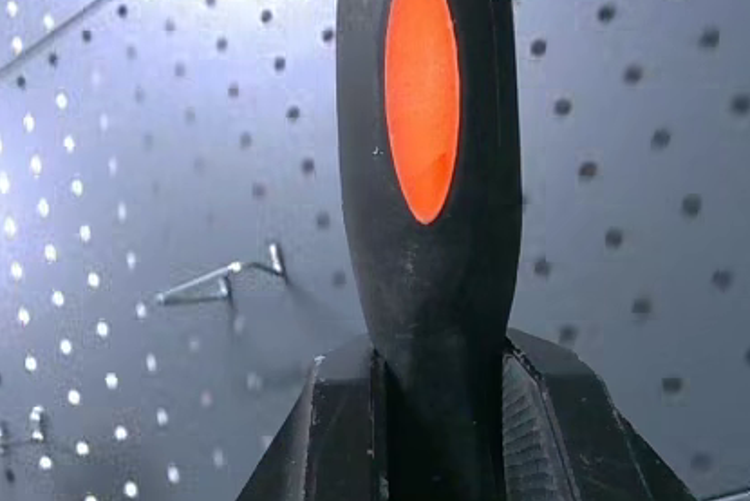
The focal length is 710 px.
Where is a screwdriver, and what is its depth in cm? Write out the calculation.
Location: (429, 201)
Edge pixels: (361, 302), (512, 295)
Size in pixels = √((512 - 361)² + (302 - 295)²) = 151 px
Physical size ≈ 1.9 cm
Distance from the camera = focal length × physical size / size in pixels = 710 × 1.9 / 151 = 8.9 cm
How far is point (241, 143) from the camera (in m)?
0.321
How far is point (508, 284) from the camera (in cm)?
8.9
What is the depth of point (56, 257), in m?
0.370
